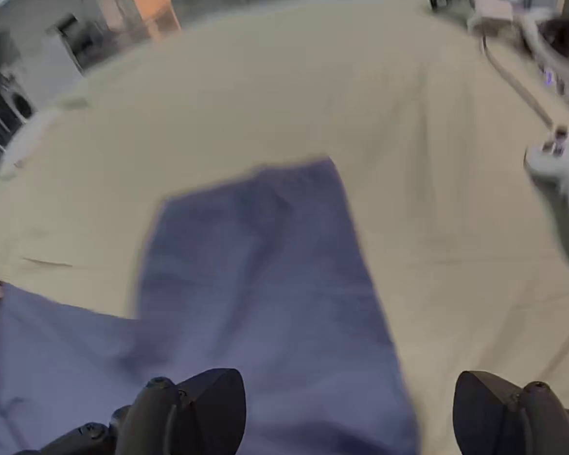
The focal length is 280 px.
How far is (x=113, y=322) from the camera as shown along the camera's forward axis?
0.19 metres

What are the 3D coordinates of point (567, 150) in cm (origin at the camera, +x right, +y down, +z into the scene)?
(21.4, -6.9, 13.0)

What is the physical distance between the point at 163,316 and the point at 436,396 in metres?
0.18

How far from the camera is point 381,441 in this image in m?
0.11

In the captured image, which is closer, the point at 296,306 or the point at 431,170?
the point at 296,306

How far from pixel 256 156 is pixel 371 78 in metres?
0.16

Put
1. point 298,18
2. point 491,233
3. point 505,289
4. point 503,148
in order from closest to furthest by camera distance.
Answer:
point 505,289 → point 491,233 → point 503,148 → point 298,18

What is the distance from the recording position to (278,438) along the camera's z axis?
0.405ft

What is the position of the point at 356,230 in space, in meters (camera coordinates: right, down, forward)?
(0.047, 0.002, 0.176)

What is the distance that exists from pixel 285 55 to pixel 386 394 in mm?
398

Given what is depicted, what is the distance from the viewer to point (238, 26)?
0.48 m

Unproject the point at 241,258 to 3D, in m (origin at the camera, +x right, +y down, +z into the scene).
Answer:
(-0.029, 0.021, 0.185)

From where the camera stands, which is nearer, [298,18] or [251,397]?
[251,397]

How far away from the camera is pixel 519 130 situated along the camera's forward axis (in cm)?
18.8

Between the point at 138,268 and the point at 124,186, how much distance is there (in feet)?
0.37

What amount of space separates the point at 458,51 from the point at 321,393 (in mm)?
425

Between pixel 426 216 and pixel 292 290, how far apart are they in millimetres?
102

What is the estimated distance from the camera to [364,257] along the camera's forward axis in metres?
0.16

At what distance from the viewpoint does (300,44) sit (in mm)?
353

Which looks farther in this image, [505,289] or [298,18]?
[298,18]

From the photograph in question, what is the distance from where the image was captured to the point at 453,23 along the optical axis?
1.120ft

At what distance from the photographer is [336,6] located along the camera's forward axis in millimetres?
456

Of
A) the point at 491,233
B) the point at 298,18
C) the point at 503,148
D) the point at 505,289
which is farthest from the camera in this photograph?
the point at 298,18
